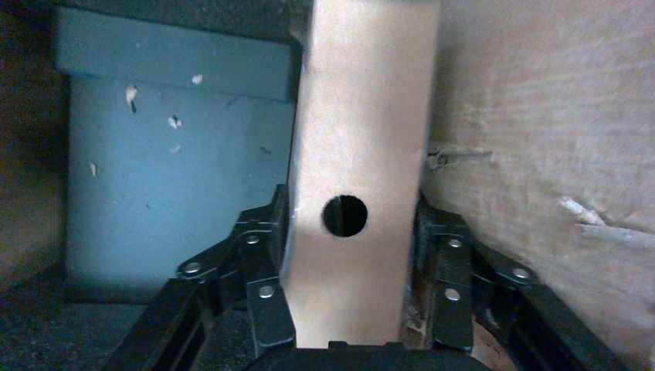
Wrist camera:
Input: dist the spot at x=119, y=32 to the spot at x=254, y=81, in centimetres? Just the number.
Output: 8.7
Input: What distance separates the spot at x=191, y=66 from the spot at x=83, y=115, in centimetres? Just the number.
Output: 8.0
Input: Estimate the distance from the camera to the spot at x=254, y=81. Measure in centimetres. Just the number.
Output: 22.7
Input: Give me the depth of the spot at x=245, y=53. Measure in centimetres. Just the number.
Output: 22.2
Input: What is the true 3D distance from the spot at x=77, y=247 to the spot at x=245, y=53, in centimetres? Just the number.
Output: 18.2
